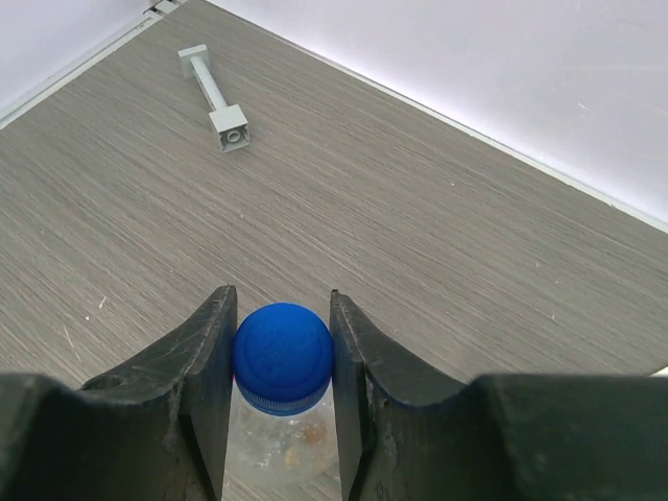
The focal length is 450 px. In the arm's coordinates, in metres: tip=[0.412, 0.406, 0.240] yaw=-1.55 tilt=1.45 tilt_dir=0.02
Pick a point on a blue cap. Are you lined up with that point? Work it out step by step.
Blue cap: at (282, 344)
Where the gripper would land, going straight down: (288, 431)
Gap right in the image ~ 0.000 m
Gap up in the image ~ -0.020 m, after correcting for the viewing angle (in raw pixels, the point is above the landing spot)
Image right, in the arm's axes = (cos(yaw), sin(yaw)) = (cos(-1.55), sin(-1.55)) = (0.021, -1.000)
Image up, in the arm's axes = (-sin(yaw), cos(yaw)) = (1.000, 0.021)
Move = gap right * image right + gap up * image up = 0.000 * (0.021, -1.000) + (-0.020) * (1.000, 0.021) = (-0.020, 0.000) m
Target = tip + move = (0.412, 0.406) + (-0.020, 0.000) = (0.392, 0.406) m
Length of the move = sqrt((-0.020)**2 + 0.000**2) = 0.02000 m
Lined up (within 0.02 m)? 0.02000 >= 0.02, so no
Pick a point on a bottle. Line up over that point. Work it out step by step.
Bottle: at (282, 449)
Where the gripper would land, going straight down: (288, 431)
Gap right in the image ~ -0.004 m
Gap up in the image ~ -0.012 m
Image right, in the arm's axes = (cos(yaw), sin(yaw)) = (cos(-1.55), sin(-1.55)) = (0.021, -1.000)
Image up, in the arm's axes = (-sin(yaw), cos(yaw)) = (1.000, 0.021)
Move = gap right * image right + gap up * image up = -0.004 * (0.021, -1.000) + (-0.012) * (1.000, 0.021) = (-0.012, 0.004) m
Target = tip + move = (0.412, 0.406) + (-0.012, 0.004) = (0.400, 0.410) m
Length of the move = sqrt((-0.012)**2 + 0.004**2) = 0.013 m
Lined up already (within 0.02 m)? 0.013 < 0.02, so yes
